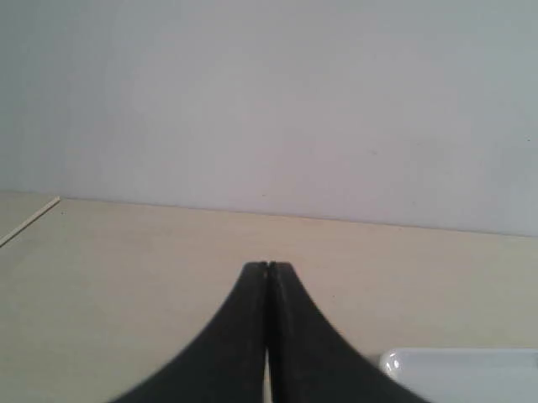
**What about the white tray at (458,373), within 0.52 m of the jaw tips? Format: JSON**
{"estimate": true}

